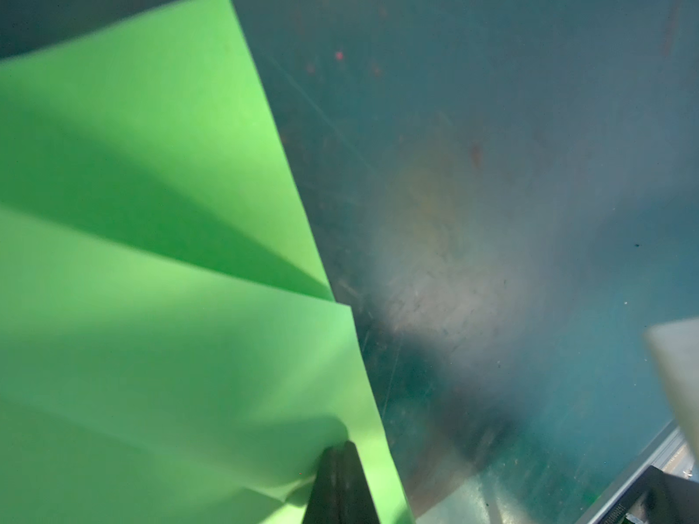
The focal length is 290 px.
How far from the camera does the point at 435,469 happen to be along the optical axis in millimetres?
125

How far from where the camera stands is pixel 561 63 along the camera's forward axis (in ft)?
0.357

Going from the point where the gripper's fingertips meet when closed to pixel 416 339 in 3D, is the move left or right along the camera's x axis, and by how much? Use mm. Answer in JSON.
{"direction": "right", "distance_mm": 27}

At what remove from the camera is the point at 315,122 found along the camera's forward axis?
7.0 cm

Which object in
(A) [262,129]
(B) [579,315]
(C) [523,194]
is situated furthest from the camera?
(B) [579,315]

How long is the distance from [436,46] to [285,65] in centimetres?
4.4

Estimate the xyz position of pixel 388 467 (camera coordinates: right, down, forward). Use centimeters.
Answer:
(1.5, 7.3, 10.9)

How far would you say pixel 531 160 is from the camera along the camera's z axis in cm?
11.2

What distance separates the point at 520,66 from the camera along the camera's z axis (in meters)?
0.099

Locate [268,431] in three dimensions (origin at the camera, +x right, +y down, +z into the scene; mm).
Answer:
(-22, 43, 77)

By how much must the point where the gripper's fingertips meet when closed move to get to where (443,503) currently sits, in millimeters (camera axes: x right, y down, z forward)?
(48, 51, 43)

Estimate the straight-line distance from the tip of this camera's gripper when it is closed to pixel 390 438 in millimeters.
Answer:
25

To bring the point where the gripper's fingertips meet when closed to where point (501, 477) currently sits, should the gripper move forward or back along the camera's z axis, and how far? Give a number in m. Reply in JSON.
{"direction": "forward", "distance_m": 0.065}

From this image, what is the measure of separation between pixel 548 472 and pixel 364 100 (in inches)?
9.17

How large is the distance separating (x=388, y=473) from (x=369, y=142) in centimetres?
11.0

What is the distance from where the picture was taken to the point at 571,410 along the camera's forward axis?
18.2cm

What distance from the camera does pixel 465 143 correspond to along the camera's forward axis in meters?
0.095

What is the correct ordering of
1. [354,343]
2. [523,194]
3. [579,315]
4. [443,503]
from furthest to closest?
[579,315]
[443,503]
[523,194]
[354,343]

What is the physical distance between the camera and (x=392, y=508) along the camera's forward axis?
0.379ft

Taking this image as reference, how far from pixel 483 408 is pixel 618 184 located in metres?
0.120

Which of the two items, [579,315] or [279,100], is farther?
[579,315]

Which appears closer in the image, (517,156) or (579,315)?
(517,156)

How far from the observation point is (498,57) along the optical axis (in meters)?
0.094

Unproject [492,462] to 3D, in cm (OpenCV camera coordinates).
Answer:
(7.2, 9.5, 14.8)

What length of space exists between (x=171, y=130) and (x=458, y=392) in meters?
0.127

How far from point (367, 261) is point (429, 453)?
87 mm

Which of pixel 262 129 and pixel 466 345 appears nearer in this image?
pixel 262 129
